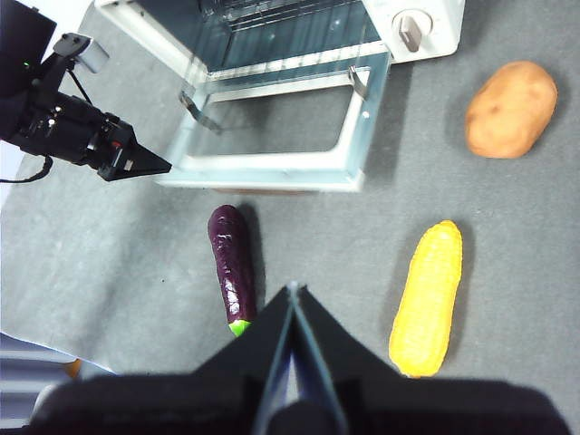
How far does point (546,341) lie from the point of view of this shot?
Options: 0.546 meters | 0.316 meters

0.316 meters

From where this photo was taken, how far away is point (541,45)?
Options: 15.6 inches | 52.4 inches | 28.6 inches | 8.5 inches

15.6 inches

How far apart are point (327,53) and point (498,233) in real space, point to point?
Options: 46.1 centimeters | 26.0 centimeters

26.0 centimeters

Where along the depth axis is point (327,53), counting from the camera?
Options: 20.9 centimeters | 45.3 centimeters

45.3 centimeters

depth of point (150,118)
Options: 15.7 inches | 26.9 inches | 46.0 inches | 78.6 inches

26.9 inches

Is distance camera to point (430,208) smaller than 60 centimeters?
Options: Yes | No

Yes

